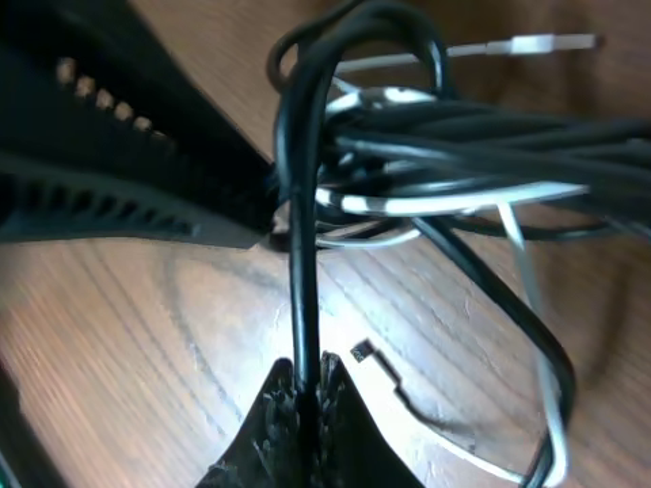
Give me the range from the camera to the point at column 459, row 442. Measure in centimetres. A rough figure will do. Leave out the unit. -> 18
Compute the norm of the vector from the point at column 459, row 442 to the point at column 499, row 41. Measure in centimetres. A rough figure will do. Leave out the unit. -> 16
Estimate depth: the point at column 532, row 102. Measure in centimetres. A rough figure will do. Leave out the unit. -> 17
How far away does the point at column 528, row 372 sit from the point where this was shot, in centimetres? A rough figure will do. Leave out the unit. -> 17
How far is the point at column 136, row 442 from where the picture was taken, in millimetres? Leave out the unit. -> 244
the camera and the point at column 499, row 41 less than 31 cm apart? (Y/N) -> Y.
